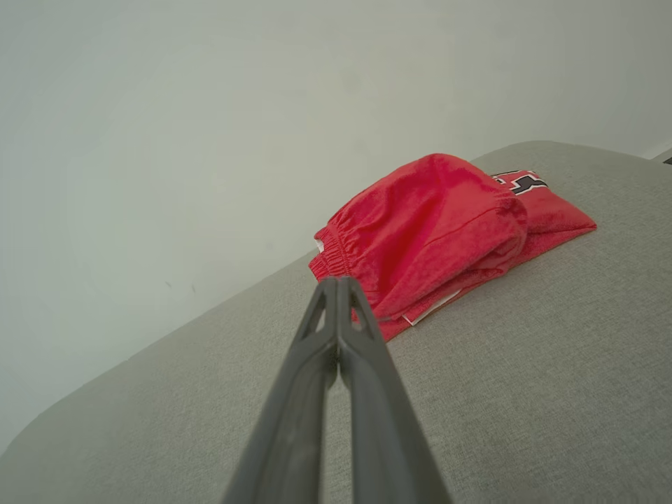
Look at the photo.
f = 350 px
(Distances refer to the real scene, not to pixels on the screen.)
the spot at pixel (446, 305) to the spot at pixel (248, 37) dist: 487 millimeters
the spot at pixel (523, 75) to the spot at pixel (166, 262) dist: 692 millimeters
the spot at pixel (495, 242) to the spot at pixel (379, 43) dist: 409 millimeters
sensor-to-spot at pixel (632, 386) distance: 177 millimeters
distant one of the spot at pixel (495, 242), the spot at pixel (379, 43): The spot at pixel (379, 43)
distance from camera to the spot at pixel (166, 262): 643 millimeters
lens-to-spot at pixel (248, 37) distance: 533 millimeters
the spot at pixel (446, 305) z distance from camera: 313 millimeters
